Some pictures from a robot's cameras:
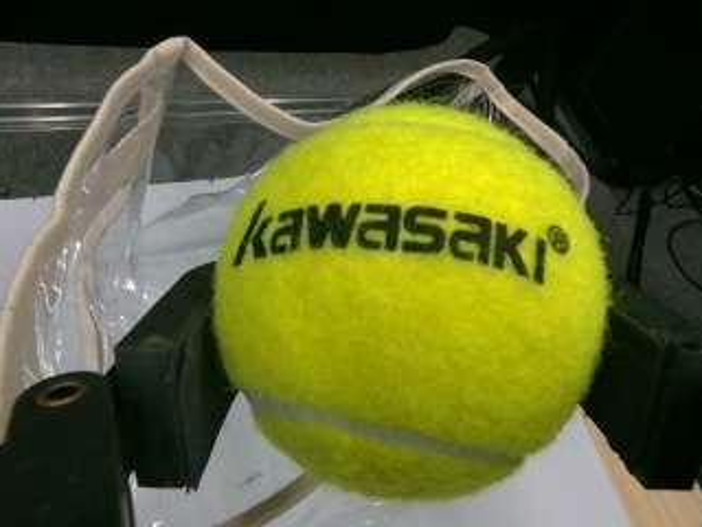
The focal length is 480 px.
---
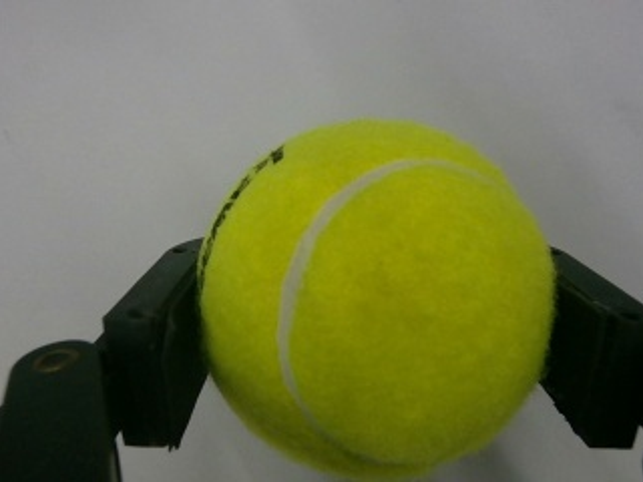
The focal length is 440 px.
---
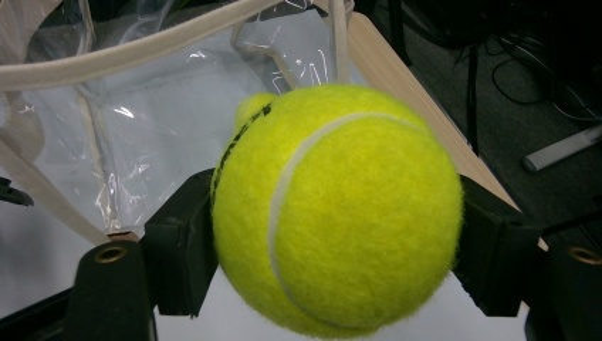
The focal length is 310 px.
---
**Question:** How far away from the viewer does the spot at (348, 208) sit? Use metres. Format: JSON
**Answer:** {"estimate_m": 0.061}

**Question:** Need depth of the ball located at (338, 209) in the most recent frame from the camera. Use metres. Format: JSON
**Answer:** {"estimate_m": 0.061}

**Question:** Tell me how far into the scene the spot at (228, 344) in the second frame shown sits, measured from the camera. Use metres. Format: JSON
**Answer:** {"estimate_m": 0.069}

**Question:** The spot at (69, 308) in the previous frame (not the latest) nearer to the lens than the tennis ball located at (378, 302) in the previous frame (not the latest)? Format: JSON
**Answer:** {"estimate": false}

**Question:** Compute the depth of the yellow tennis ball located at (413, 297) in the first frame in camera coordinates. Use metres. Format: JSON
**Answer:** {"estimate_m": 0.059}

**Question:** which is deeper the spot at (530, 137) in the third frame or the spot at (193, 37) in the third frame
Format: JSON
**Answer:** {"estimate": "spot at (530, 137) in the third frame"}

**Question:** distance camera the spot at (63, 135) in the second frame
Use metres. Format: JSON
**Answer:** {"estimate_m": 0.138}

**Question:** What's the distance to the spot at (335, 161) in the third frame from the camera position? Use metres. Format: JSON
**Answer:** {"estimate_m": 0.062}

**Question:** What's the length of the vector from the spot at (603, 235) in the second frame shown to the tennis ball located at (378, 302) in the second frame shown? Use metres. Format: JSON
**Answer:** {"estimate_m": 0.094}

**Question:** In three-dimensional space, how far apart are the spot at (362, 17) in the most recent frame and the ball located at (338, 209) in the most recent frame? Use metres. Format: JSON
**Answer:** {"estimate_m": 0.547}

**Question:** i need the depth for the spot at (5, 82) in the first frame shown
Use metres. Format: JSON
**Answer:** {"estimate_m": 1.140}

